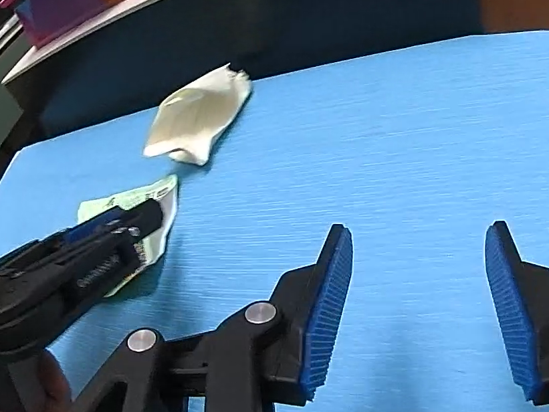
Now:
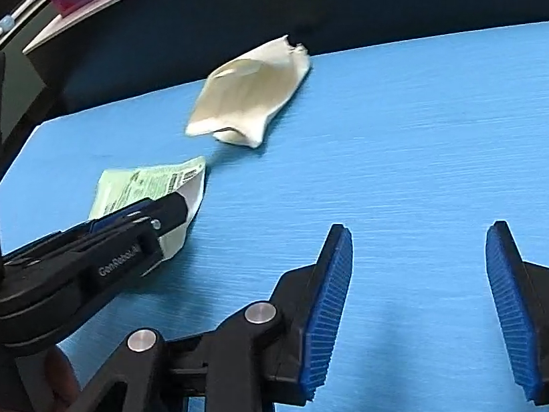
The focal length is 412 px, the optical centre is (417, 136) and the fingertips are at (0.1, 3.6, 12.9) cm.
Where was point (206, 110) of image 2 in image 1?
[160, 134]
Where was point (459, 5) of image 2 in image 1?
[386, 26]
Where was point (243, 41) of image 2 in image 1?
[196, 69]
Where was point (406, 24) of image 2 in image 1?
[340, 46]
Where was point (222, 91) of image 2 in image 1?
[174, 116]
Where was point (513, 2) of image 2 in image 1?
[435, 21]
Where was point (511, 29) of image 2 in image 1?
[437, 45]
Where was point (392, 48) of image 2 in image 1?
[327, 69]
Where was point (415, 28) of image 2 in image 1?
[348, 50]
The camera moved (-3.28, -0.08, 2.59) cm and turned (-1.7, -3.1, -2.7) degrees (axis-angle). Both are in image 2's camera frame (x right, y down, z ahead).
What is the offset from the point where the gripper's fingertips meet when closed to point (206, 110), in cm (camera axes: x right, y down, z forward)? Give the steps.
Same point in image 1: (160, 134)
Lens distortion: too large to triangulate
Estimated depth ≈ 23.1 cm
Right of the camera ≈ -13.1 cm
Down from the camera ≈ -1.6 cm
From the fingertips = (right, down, depth) − fingertips = (-13.1, -1.6, 23.1) − (0.1, 3.6, 12.9) = (-13.2, -5.2, 10.2) cm
Between the fingers? no
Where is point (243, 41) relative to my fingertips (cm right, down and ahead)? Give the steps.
Same point in image 1: (196, 69)
Lens distortion: too large to triangulate
Estimated depth ≈ 30.5 cm
Right of the camera ≈ -14.1 cm
Down from the camera ≈ -7.7 cm
From the fingertips = (right, down, depth) − fingertips = (-14.1, -7.7, 30.5) − (0.1, 3.6, 12.9) = (-14.2, -11.3, 17.6) cm
Between the fingers? no
